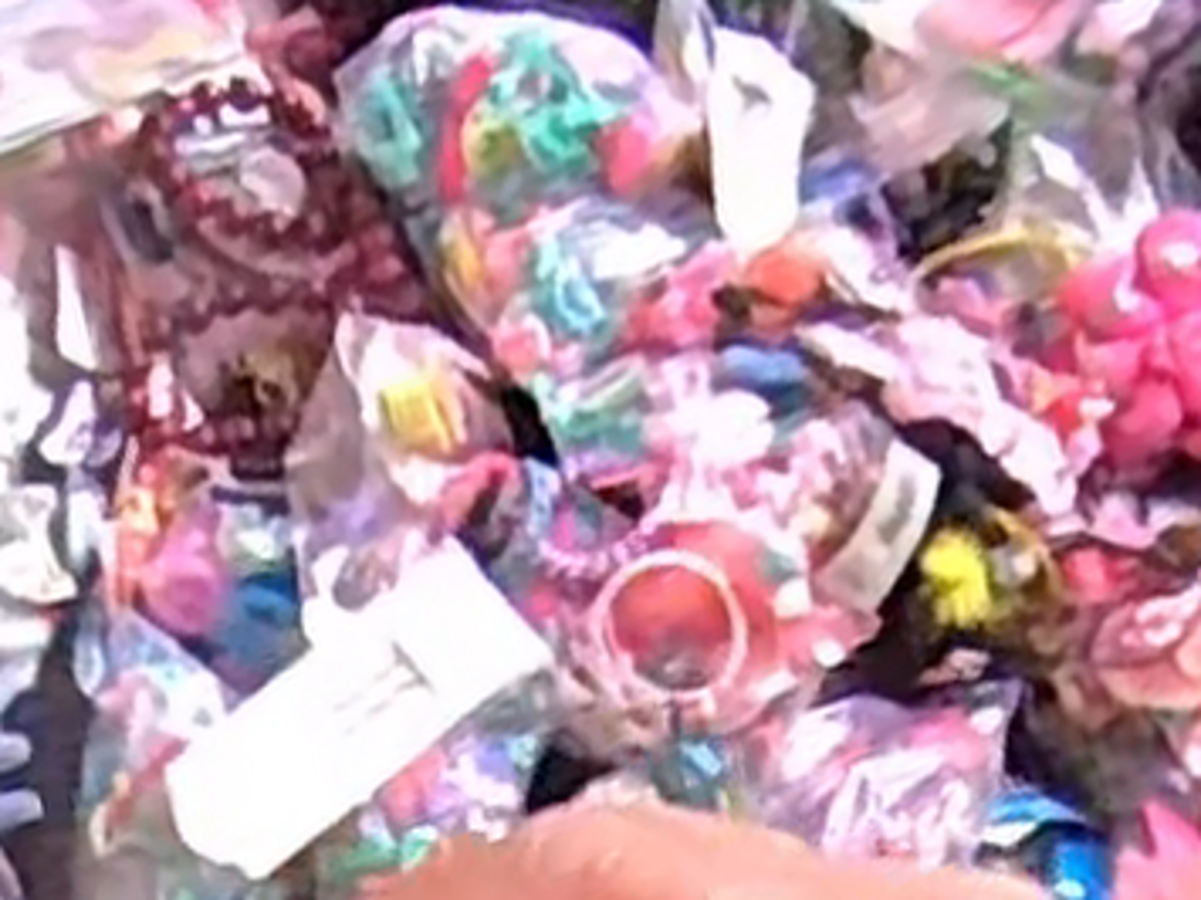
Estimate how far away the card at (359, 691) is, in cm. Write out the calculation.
Edges: (179, 837), (504, 596)
Actual span ≈ 13.6 cm
Span in pixels = sqrt((504 - 179)^2 + (837 - 596)^2) = 405 px
Focal length ≈ 2530 px
Depth = focal length * actual span / span in pixels = 2530 * 13.6 / 405 = 85.0 cm
